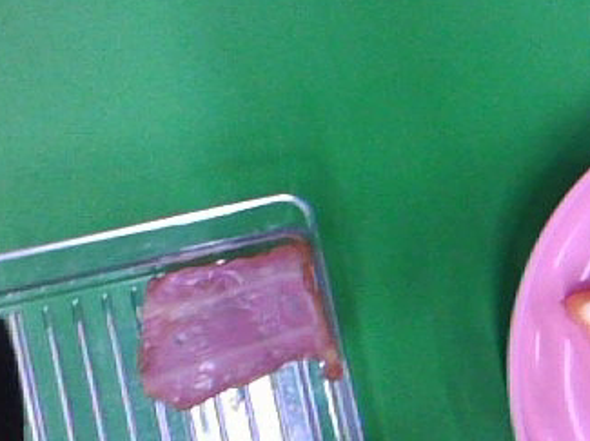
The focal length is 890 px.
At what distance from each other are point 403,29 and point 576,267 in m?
0.113

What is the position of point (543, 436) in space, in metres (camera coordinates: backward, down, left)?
(-0.328, 0.078, -0.090)

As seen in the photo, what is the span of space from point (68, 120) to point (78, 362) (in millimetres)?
91

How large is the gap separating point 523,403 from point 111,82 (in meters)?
0.194

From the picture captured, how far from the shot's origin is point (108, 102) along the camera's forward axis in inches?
13.80

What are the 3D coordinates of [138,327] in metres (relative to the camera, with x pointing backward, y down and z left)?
(-0.348, 0.039, 0.058)

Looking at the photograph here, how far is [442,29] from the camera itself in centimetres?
34.5

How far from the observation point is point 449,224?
34.6cm

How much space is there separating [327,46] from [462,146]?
2.59 inches

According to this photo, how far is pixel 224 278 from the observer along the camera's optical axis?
344 millimetres

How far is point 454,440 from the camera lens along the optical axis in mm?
346

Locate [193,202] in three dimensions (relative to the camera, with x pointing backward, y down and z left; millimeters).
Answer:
(-349, -7, 39)

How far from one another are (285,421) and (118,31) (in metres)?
0.162

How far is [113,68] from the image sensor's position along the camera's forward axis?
1.150 ft

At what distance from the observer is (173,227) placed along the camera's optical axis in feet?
1.146

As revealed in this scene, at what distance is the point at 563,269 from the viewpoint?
1.087 feet

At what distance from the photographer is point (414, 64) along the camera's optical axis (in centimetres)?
34.6

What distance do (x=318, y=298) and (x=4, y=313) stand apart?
4.61 inches
